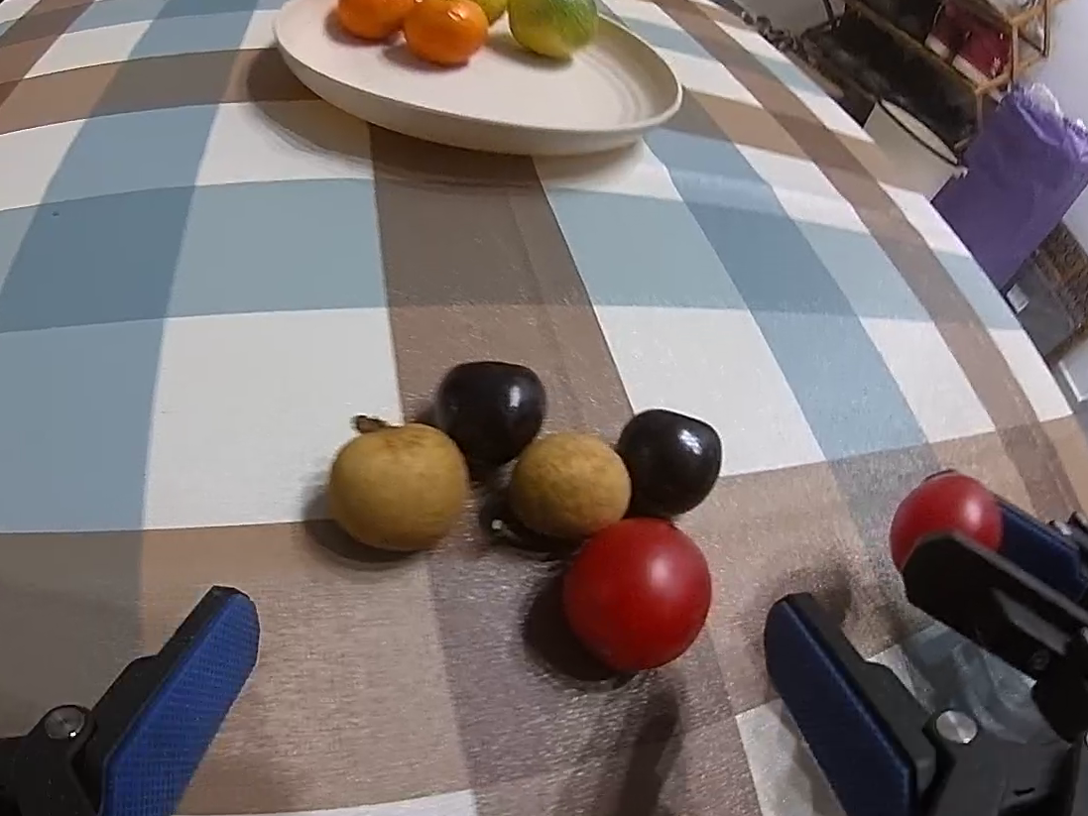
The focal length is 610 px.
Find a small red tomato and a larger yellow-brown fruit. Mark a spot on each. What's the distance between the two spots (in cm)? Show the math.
Small red tomato: pixel (635, 594), depth ≈ 11.5 cm
Larger yellow-brown fruit: pixel (398, 482), depth ≈ 12.0 cm
Offset in the image plane ≈ 5.2 cm
Depth offset = 12.0 − 11.5 = 0.5 cm
Straight-line distance = √(offset in the image plane² + depth offset²) = √(5.2² + 0.5²) = 5.2 cm
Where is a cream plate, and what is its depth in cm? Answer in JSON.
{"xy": [508, 102], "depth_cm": 26.0}
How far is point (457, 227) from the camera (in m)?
0.205
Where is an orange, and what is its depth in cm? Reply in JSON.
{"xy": [370, 8], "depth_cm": 25.2}
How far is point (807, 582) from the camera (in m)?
0.156
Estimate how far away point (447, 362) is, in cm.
17.1
